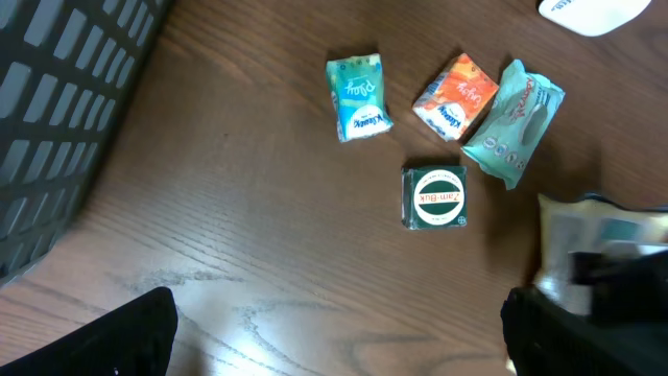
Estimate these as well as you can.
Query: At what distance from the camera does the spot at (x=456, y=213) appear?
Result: Roughly 348 millimetres from the viewpoint.
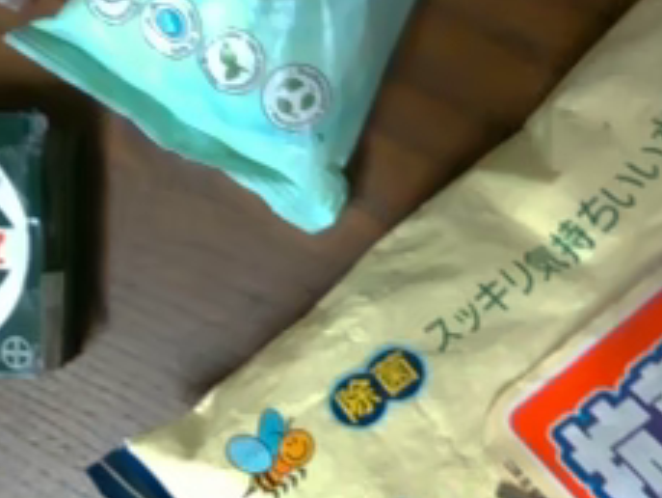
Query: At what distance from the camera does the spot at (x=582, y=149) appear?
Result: Roughly 200 millimetres from the viewpoint.
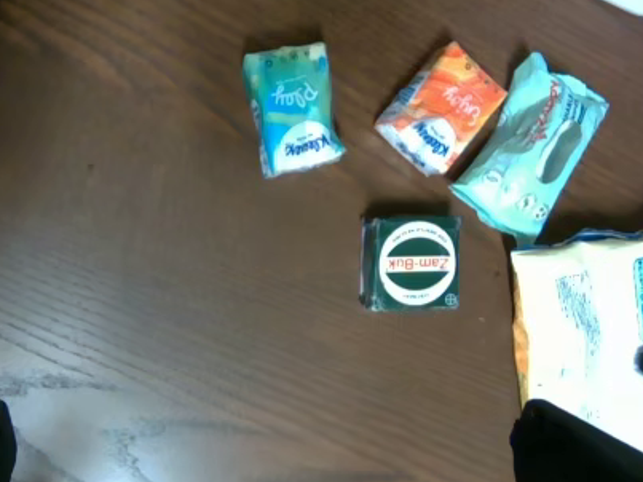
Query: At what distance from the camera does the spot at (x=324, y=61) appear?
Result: Roughly 322 millimetres from the viewpoint.
